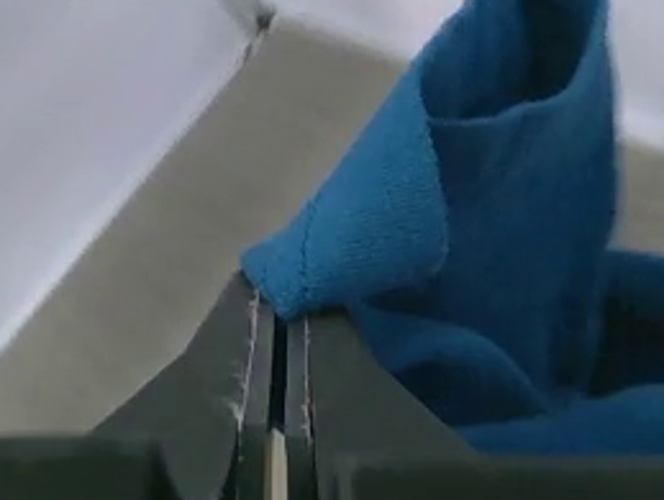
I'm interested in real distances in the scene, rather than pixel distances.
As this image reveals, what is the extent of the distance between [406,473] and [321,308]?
8.6 centimetres

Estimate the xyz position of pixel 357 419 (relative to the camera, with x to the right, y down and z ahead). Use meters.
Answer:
(0.002, 0.014, 0.089)

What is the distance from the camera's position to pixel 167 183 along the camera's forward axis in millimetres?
880

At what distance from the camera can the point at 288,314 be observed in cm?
11.9

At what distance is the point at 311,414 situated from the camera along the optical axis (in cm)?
9.0

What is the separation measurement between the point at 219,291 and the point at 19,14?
29.2 centimetres

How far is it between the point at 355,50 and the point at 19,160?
0.315 m

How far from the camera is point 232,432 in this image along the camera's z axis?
0.278 feet

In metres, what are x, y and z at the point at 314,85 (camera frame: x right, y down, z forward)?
(-0.016, -0.143, 0.865)

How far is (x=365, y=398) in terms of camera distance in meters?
0.094

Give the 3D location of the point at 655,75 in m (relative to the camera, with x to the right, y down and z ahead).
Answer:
(0.213, -0.116, 0.661)

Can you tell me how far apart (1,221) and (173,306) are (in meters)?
0.211

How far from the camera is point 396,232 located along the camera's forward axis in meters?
0.128

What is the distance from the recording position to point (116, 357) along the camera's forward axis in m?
0.802

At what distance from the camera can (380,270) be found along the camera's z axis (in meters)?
0.127

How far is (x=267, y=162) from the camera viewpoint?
2.761 ft
